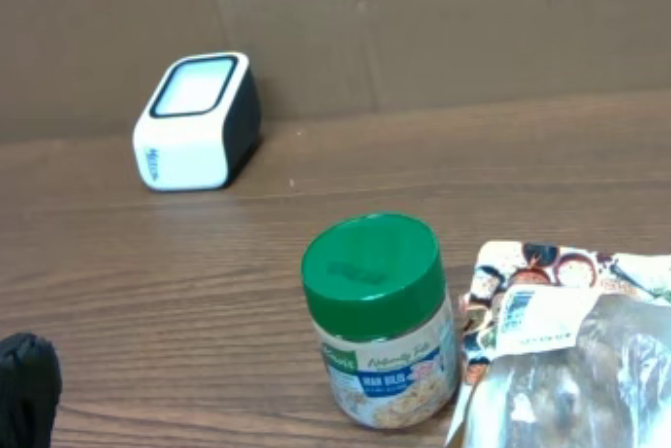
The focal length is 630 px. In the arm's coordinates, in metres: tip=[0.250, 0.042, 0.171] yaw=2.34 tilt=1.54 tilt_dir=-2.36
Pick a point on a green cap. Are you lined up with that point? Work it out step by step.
Green cap: at (374, 275)
Going straight down, the gripper lands: below the picture
Gap right in the picture ~ -0.022 m
Gap up in the picture ~ 0.152 m
Picture right, in the arm's axes = (cos(yaw), sin(yaw)) = (cos(2.34), sin(2.34)) = (-0.696, 0.718)
Picture up, in the arm's axes = (-sin(yaw), cos(yaw)) = (-0.718, -0.696)
Move = gap right * picture right + gap up * picture up = -0.022 * (-0.696, 0.718) + 0.152 * (-0.718, -0.696) = (-0.094, -0.122) m
Target = tip + move = (0.250, 0.042) + (-0.094, -0.122) = (0.156, -0.080) m
Distance to move = sqrt((-0.094)**2 + (-0.122)**2) = 0.154 m
Lined up (within 0.02 m)? 0.154 >= 0.02, so no
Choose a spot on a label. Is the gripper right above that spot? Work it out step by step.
Label: at (391, 374)
Going straight down, the gripper lands: below the picture
Gap right in the picture ~ -0.022 m
Gap up in the picture ~ 0.137 m
Picture right, in the arm's axes = (cos(yaw), sin(yaw)) = (cos(2.34), sin(2.34)) = (-0.696, 0.718)
Picture up, in the arm's axes = (-sin(yaw), cos(yaw)) = (-0.718, -0.696)
Move = gap right * picture right + gap up * picture up = -0.022 * (-0.696, 0.718) + 0.137 * (-0.718, -0.696) = (-0.083, -0.111) m
Target = tip + move = (0.250, 0.042) + (-0.083, -0.111) = (0.167, -0.069) m
Distance to move = sqrt((-0.083)**2 + (-0.111)**2) = 0.139 m
Lined up (within 0.02 m)? 0.139 >= 0.02, so no
